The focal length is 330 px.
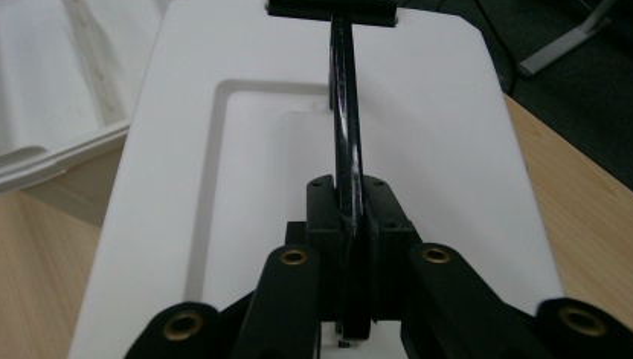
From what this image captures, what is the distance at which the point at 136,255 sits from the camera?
106mm

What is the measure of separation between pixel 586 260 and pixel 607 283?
0.024 m

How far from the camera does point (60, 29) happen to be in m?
0.254

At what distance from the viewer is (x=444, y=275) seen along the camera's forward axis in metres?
0.064

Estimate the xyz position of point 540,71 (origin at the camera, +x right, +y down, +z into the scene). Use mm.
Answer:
(858, -415, 1255)

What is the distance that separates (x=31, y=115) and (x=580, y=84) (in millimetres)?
1593

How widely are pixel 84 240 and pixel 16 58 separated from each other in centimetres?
17.0

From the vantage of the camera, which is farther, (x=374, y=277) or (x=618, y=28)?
(x=618, y=28)

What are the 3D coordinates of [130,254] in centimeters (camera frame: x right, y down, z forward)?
(-6.0, 2.4, 10.6)

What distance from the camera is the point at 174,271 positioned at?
105mm

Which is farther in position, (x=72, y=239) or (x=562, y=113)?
(x=562, y=113)

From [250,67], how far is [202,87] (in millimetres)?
27

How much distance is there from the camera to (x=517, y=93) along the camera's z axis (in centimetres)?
122.4

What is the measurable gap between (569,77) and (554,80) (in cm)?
6.3

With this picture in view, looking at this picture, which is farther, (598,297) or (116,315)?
(598,297)

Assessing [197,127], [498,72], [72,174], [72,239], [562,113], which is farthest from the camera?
[498,72]

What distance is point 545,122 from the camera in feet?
3.823

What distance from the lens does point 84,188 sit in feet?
0.842

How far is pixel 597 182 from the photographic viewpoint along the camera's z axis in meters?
0.344

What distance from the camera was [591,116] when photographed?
117.1cm

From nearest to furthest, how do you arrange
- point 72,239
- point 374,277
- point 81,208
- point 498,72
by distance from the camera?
point 374,277
point 81,208
point 72,239
point 498,72

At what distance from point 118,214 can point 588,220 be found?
400mm

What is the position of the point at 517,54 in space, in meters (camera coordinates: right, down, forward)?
(0.807, -0.501, 1.314)
